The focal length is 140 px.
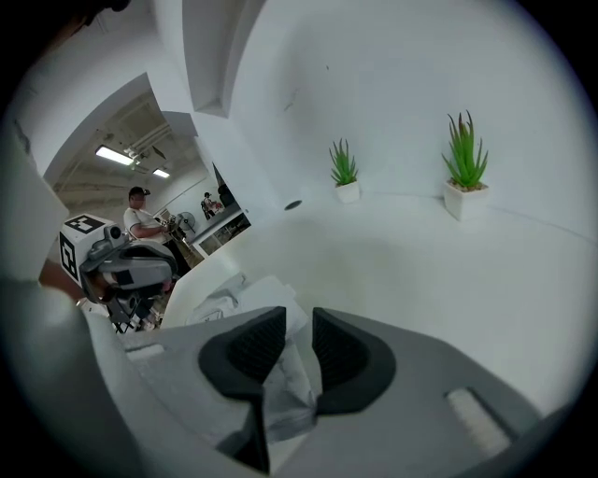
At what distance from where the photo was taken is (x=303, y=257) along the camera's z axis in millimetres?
238

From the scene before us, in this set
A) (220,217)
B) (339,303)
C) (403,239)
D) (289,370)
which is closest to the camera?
(289,370)

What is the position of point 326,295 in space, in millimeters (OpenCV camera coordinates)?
(32, 67, 161)

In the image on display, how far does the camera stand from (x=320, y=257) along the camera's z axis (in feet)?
0.72

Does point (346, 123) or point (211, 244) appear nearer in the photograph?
point (346, 123)

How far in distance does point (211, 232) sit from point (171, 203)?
5.00m

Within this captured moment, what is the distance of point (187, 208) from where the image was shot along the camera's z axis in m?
4.54

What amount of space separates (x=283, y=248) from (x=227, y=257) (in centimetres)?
20.6

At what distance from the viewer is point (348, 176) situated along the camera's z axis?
27.9 centimetres

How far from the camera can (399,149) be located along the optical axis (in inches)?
7.49

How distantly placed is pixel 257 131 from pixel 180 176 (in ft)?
20.21

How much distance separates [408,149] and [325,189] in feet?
0.90

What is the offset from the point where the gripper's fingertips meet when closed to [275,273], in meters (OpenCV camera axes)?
(-0.035, 0.005, 0.130)

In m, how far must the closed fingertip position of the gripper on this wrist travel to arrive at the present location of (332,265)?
0.10

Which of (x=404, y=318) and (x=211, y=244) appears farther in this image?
(x=211, y=244)

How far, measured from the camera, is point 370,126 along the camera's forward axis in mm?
202

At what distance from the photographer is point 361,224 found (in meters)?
0.23

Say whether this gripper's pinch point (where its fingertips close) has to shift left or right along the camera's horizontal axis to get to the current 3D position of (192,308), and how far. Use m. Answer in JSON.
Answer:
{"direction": "left", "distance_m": 0.230}

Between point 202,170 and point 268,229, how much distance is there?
20.558ft

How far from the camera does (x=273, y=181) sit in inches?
29.25

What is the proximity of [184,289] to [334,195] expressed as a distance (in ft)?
1.75

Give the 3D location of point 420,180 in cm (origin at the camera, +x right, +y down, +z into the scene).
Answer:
(21.3, -10.3, 19.1)

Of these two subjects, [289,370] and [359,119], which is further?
[359,119]

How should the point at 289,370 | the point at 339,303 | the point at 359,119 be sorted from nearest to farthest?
1. the point at 289,370
2. the point at 339,303
3. the point at 359,119

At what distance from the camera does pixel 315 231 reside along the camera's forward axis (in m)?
0.28

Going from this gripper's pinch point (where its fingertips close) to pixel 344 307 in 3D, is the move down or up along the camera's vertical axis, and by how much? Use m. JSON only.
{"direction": "down", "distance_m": 0.020}

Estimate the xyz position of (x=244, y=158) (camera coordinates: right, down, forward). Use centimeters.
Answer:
(-35.0, -51.5, 78.7)
